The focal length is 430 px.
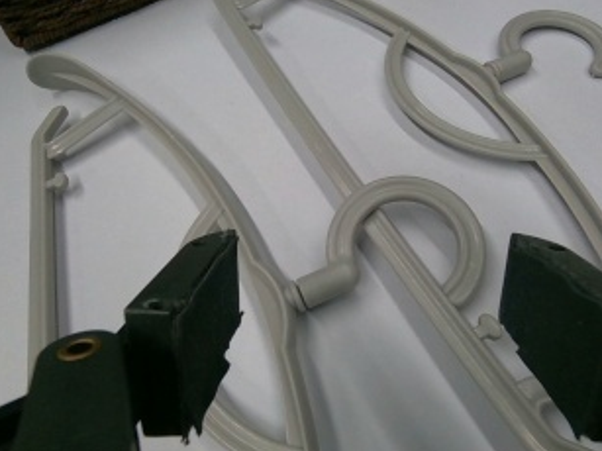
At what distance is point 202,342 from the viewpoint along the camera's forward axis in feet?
0.26

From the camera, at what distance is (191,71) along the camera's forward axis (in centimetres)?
27.4

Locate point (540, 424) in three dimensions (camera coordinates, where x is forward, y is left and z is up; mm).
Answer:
(132, -78, -65)

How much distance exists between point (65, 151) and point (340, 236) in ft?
0.57

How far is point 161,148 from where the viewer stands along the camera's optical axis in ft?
0.79

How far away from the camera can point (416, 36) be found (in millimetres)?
249

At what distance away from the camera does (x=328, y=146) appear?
0.21 metres

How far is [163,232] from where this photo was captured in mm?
210

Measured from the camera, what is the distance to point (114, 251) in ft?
0.69

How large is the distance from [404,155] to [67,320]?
0.17m

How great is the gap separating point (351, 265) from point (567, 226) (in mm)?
95

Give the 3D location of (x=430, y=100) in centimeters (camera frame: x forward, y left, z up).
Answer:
(22.7, -7.1, 6.8)

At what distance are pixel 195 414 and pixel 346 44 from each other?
0.800ft

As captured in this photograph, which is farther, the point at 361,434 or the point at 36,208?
the point at 36,208

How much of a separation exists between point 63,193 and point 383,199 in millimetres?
172

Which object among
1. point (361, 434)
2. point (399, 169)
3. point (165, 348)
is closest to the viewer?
point (165, 348)

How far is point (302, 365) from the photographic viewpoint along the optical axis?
0.536ft

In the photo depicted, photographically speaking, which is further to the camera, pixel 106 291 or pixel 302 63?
pixel 302 63

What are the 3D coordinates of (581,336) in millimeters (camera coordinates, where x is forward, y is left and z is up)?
(72, -50, -20)

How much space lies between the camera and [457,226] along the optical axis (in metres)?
0.17

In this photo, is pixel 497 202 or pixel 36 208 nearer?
pixel 497 202

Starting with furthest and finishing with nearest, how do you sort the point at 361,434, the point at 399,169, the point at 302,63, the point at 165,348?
the point at 302,63 → the point at 399,169 → the point at 361,434 → the point at 165,348

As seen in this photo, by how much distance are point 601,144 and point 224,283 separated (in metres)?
0.20
